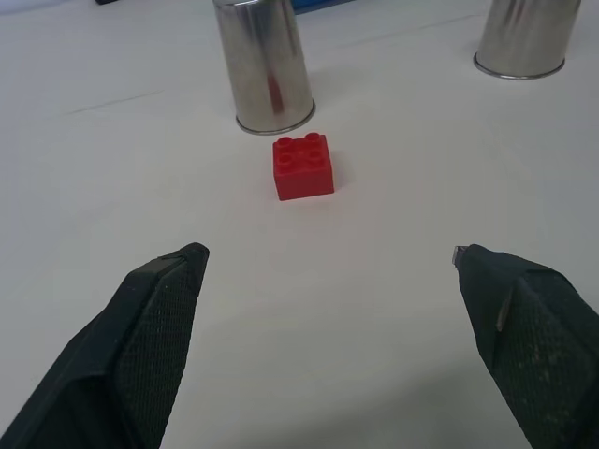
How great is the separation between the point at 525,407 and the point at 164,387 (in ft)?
0.231

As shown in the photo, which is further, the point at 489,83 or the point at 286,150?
the point at 489,83

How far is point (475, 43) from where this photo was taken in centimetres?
32.9

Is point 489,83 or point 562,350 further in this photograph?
point 489,83

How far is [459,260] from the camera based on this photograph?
97 millimetres

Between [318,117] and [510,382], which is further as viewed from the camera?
[318,117]

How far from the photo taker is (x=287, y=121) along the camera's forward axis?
27.8 cm

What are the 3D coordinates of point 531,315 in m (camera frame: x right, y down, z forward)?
(0.043, 0.017, 0.067)

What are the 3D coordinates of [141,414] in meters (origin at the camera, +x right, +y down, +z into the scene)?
(-0.027, 0.033, 0.063)

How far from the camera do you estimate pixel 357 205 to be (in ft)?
0.715

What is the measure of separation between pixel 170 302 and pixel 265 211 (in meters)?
0.151

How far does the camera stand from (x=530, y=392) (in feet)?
0.224

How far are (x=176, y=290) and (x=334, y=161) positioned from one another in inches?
7.21

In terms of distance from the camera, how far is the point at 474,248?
3.63 inches

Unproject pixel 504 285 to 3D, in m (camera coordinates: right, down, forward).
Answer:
(0.042, 0.012, 0.075)

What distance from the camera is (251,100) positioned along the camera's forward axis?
264 mm

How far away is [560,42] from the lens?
0.867 ft

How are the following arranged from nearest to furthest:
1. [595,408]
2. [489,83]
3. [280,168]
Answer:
[595,408] → [280,168] → [489,83]

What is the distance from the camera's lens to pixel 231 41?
0.234 metres

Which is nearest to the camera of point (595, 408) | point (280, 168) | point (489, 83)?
point (595, 408)

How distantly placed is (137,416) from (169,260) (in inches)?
1.38

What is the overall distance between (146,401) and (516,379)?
0.071 m
